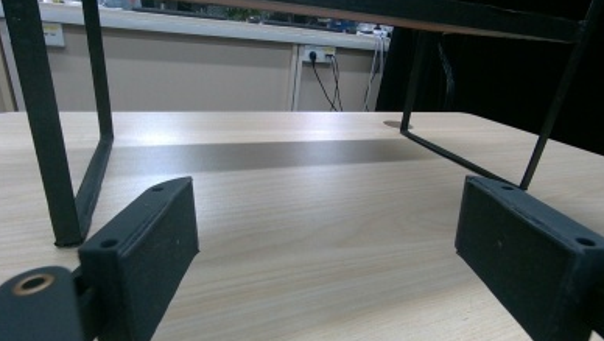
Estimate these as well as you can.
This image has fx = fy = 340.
### How far off is pixel x=340, y=114 from whoever took this picture? Measure in cm.
53.7 cm

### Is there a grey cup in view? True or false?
false

### what depth is pixel x=263, y=270 at
Measure in cm.
17.8 cm

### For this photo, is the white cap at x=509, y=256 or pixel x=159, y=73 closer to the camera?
I can't answer that: there isn't a white cap in the photo.

